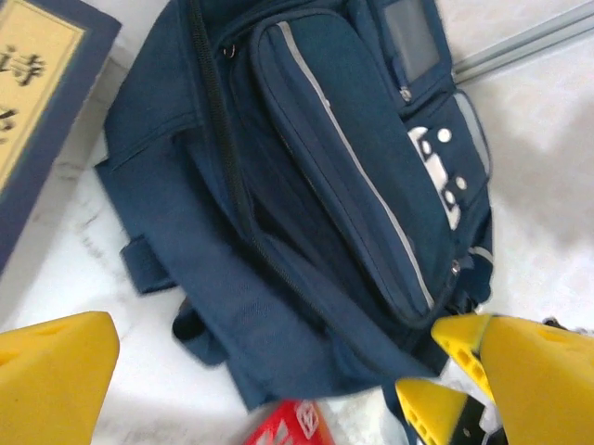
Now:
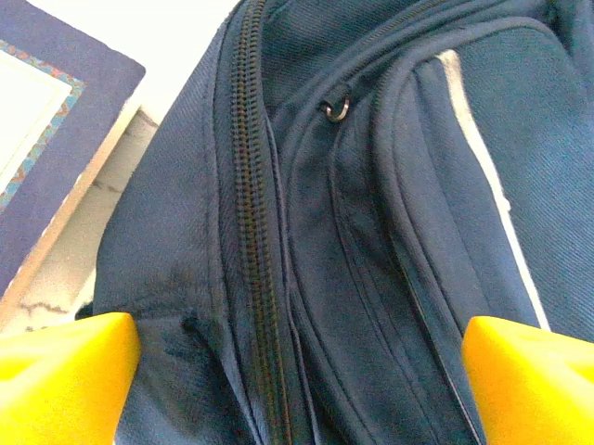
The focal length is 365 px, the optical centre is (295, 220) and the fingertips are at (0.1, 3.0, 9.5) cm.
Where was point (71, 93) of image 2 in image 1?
[83, 33]
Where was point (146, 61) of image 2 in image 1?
[120, 19]
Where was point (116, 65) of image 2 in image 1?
[106, 20]
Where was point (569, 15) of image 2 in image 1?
[351, 10]
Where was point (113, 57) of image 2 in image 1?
[104, 16]
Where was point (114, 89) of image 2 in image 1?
[107, 32]
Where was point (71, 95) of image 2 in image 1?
[85, 34]
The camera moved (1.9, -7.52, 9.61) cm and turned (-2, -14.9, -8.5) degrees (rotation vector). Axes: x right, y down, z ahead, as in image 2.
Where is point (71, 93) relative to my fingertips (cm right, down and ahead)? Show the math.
In image 1: (83, 33)
Lens distortion: small
With the camera's turn undone = (83, 33) rotated by (2, 14.9, 8.5) degrees = (220, 15)
Parallax in x = 220 − 71 = 149 px
Pixels from centre = 220 − 295 = -75 px
Depth = (focal length × move right − pixels from centre × move ahead) / parallax = (365 × 1.9 − (-75) × 9.61) / 149 = (693.5 − (-720.75)) / 149 = 1414.25 / 149 = 9.5 cm
Right of the camera ≈ -6.0 cm
Down from the camera ≈ -3.4 cm
Offset = (right, down, depth) − fingertips = (-6.0, -3.4, 9.5) − (0.1, 3.0, 9.5) = (-6.1, -6.4, 0.0) cm
If I closed now, would that point be between the fingertips? no
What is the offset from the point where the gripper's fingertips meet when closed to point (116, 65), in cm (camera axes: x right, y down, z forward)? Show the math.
In image 1: (106, 20)
Lens distortion: small
With the camera's turn undone = (106, 20) rotated by (2, 14.9, 8.5) degrees = (241, 3)
Parallax in x = 241 − 116 = 125 px
Pixels from centre = 241 − 295 = -54 px
Depth = (focal length × move right − pixels from centre × move ahead) / parallax = (365 × 1.9 − (-54) × 9.61) / 125 = (693.5 − (-518.94)) / 125 = 1212.44 / 125 = 9.7 cm
Right of the camera = (x − centre x) × depth / focal length = (116 − 295) × 9.7 / 365 = -4.8 cm
Down from the camera = (y − centre y) × depth / focal length = (65 − 220) × 9.7 / 365 = -4.1 cm
Offset = (right, down, depth) − fingertips = (-4.8, -4.1, 9.7) − (0.1, 3.0, 9.5) = (-4.9, -7.1, 0.2) cm
If I closed now, would that point be between the fingertips? no
